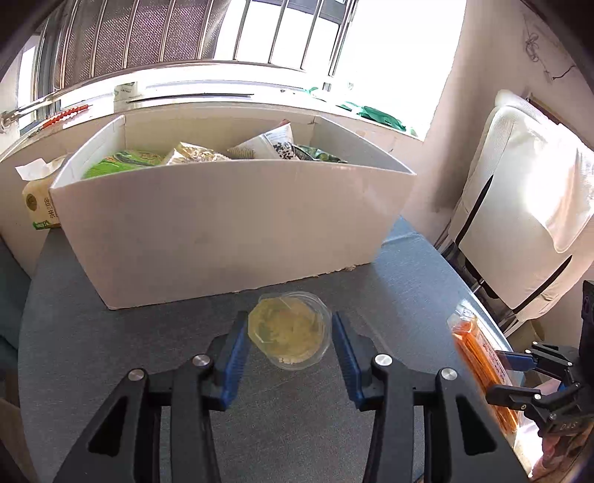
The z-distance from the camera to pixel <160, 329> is 6.0 inches.
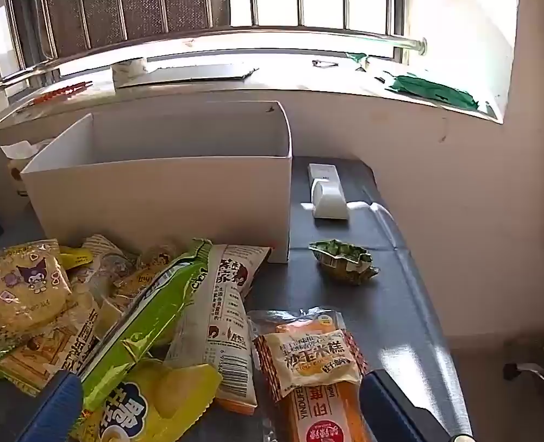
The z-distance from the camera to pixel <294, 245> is 14.8 inches.
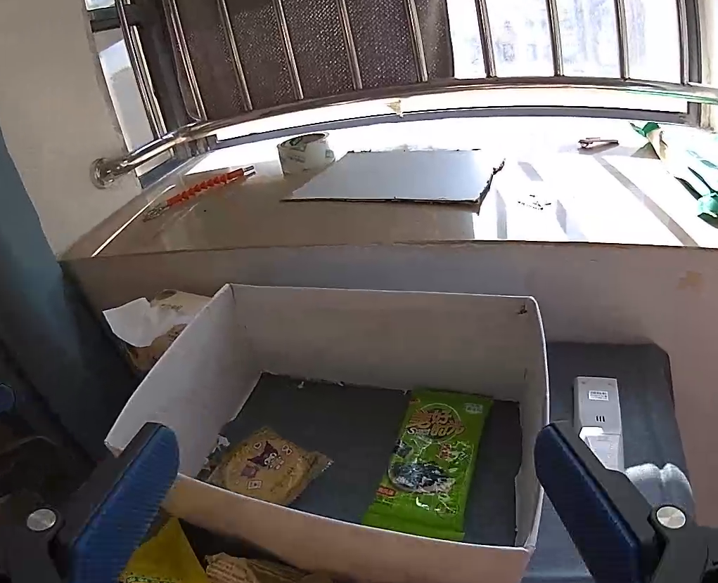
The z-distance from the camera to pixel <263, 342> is 17.4 inches.
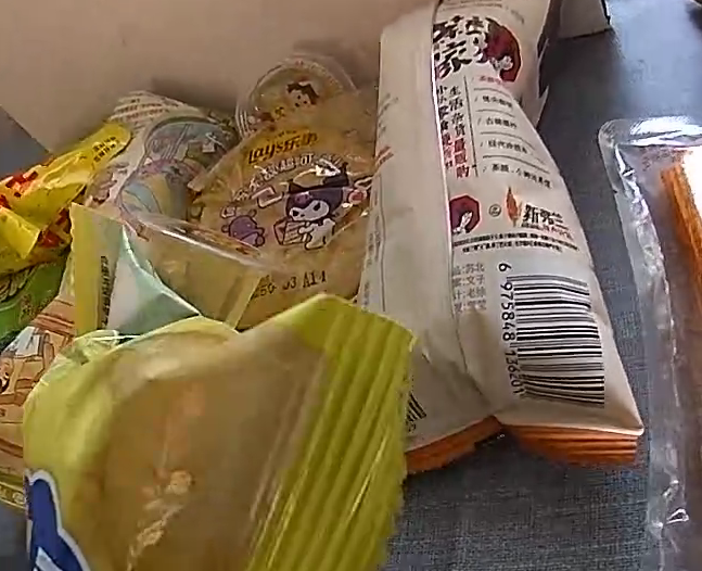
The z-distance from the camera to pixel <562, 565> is 5.4 inches.
